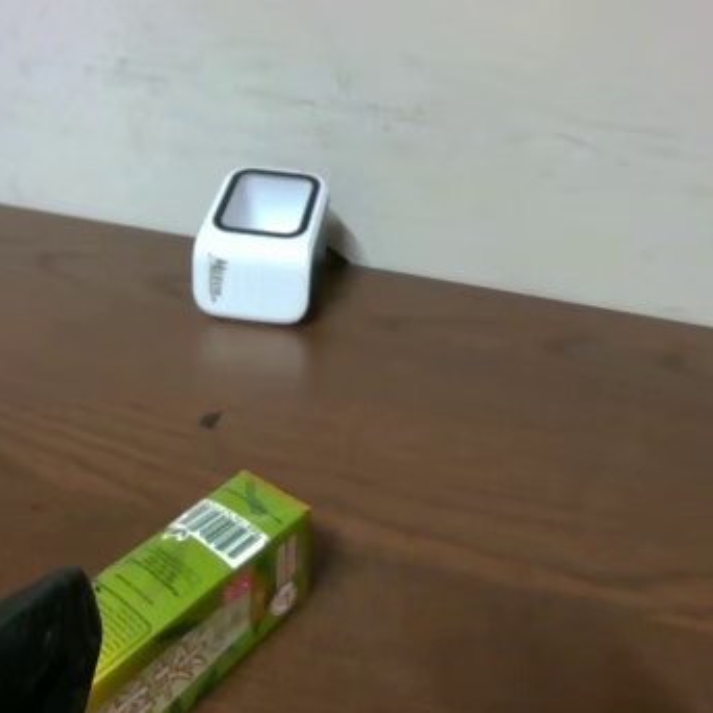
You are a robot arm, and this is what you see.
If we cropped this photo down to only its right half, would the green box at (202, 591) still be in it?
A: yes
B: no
B
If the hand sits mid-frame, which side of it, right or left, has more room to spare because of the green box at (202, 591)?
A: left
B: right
B
